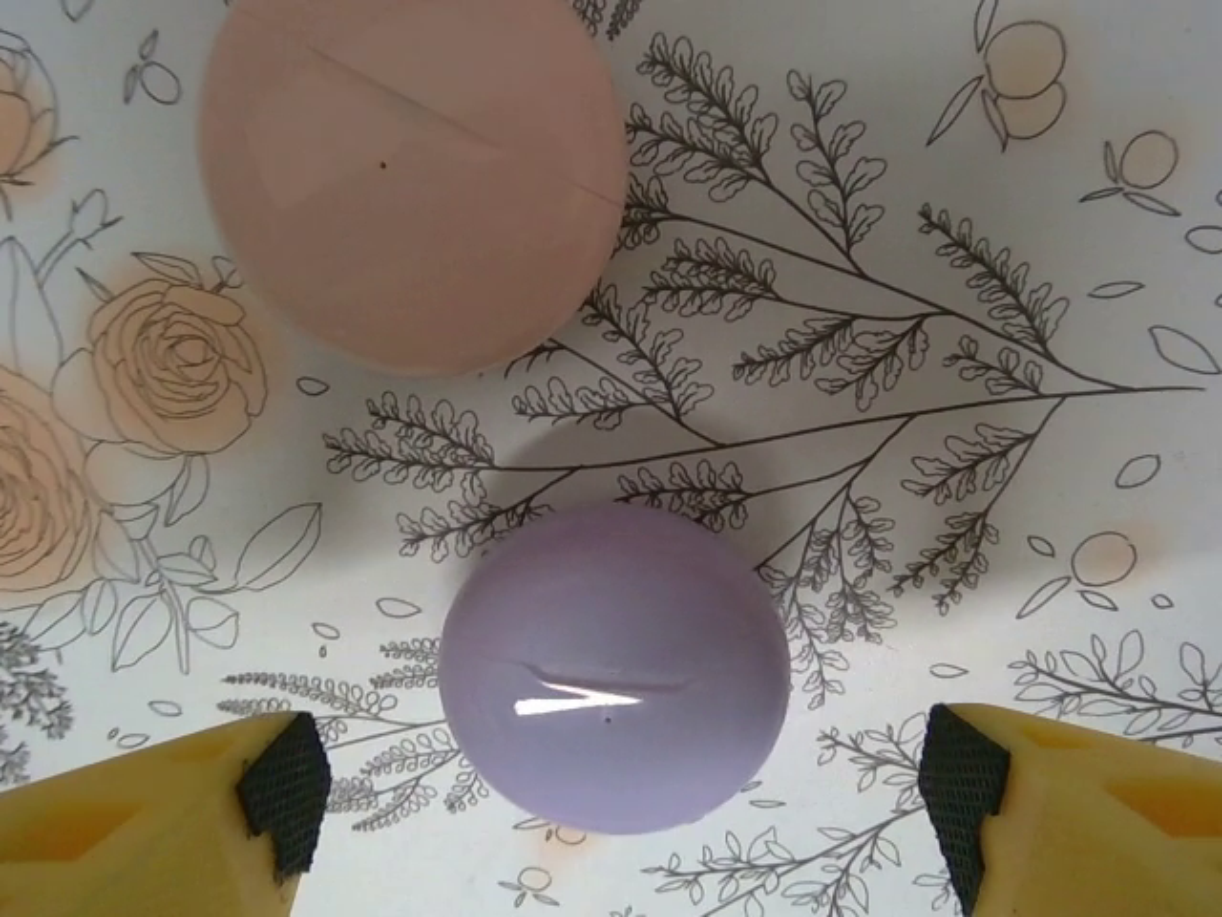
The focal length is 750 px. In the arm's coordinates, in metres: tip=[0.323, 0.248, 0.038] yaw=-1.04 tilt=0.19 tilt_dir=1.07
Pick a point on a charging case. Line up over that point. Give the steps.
Charging case: pixel (615, 669)
Spot straight below the gripper: (630, 704)
Error right in the image ≈ -0.002 m
Error up in the image ≈ 0.005 m
Image right, in the arm's axes = (cos(yaw), sin(yaw)) = (cos(-1.04), sin(-1.04)) = (0.506, -0.862)
Image up, in the arm's axes = (-sin(yaw), cos(yaw)) = (0.862, 0.506)
Move = error right × image right + error up × image up = -0.002 × (0.506, -0.862) + 0.005 × (0.862, 0.506) = (0.003, 0.004) m
Target = tip + move = (0.323, 0.248) + (0.003, 0.004) = (0.326, 0.252) m
Length of the move = √(0.003² + 0.004²) = 0.005 m
Lined up before the move (within 0.02 m)? 0.005 < 0.02, so yes
